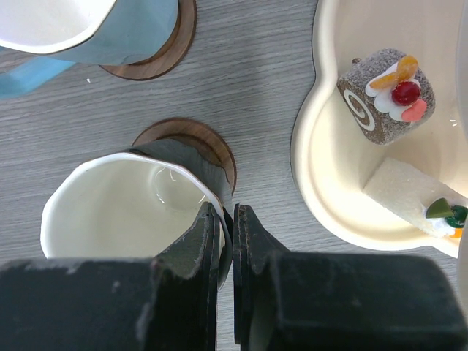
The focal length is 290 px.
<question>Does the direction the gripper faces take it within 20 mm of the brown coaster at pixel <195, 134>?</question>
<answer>no</answer>
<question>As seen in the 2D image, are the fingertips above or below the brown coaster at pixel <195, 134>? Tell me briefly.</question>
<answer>The fingertips appear below the brown coaster at pixel <195, 134> in the 2D image.</answer>
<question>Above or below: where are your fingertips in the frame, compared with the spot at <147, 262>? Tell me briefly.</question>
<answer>The fingertips appear above the spot at <147, 262> in the frame.</answer>
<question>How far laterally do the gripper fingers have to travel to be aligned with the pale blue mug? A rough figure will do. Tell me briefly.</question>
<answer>Approximately 48 mm to the left.</answer>
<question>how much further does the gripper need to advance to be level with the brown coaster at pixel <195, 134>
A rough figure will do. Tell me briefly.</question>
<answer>87 mm along the approach axis.</answer>
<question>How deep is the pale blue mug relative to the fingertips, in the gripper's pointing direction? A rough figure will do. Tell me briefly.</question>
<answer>Still 43 mm.</answer>
